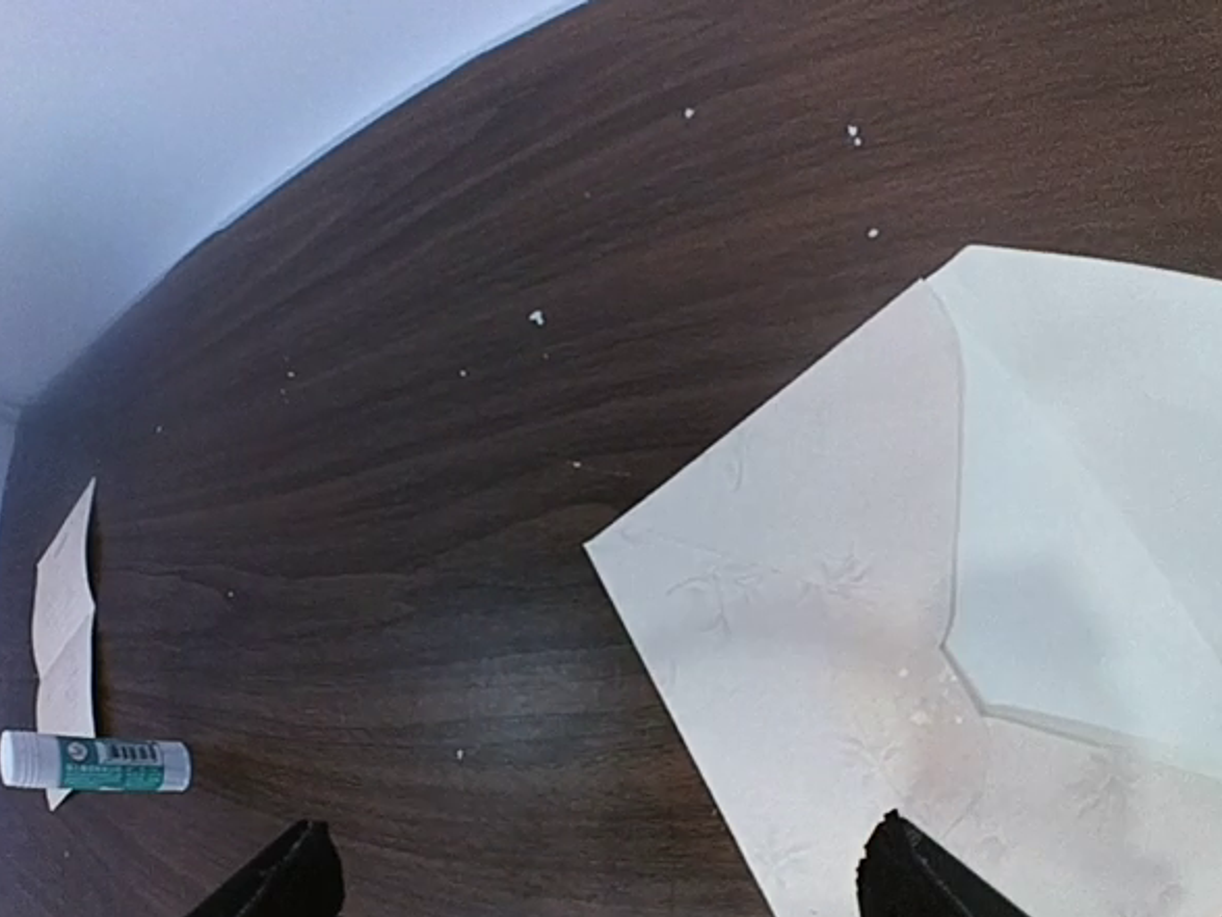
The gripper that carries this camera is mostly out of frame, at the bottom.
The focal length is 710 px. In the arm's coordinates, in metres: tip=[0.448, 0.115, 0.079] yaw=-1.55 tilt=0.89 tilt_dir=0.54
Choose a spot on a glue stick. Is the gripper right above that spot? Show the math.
Glue stick: at (32, 760)
Going straight down, the gripper lands at: (760, 812)
Error right in the image ≈ -0.259 m
Error up in the image ≈ -0.009 m, after correcting for the viewing angle (in raw pixels, the point is above the landing spot)
Image right, in the arm's axes = (cos(yaw), sin(yaw)) = (cos(-1.55), sin(-1.55)) = (0.021, -1.000)
Image up, in the arm's axes = (-sin(yaw), cos(yaw)) = (1.000, 0.021)
Move = error right · image right + error up · image up = -0.259 · (0.021, -1.000) + (-0.009) · (1.000, 0.021) = (-0.014, 0.259) m
Target = tip + move = (0.448, 0.115) + (-0.014, 0.259) = (0.434, 0.374) m
Length of the move = √((-0.014)² + 0.259²) = 0.259 m
Lined up (within 0.02 m)? 0.259 ≥ 0.02, so no
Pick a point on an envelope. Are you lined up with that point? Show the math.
Envelope: at (934, 593)
Going straight down, the gripper lands at: (760, 812)
Error right in the image ≈ 0.043 m
Error up in the image ≈ 0.045 m
Image right, in the arm's axes = (cos(yaw), sin(yaw)) = (cos(-1.55), sin(-1.55)) = (0.021, -1.000)
Image up, in the arm's axes = (-sin(yaw), cos(yaw)) = (1.000, 0.021)
Move = error right · image right + error up · image up = 0.043 · (0.021, -1.000) + 0.045 · (1.000, 0.021) = (0.046, -0.042) m
Target = tip + move = (0.448, 0.115) + (0.046, -0.042) = (0.494, 0.073) m
Length of the move = √(0.046² + (-0.042)²) = 0.062 m
Lined up (within 0.02 m)? 0.062 ≥ 0.02, so no
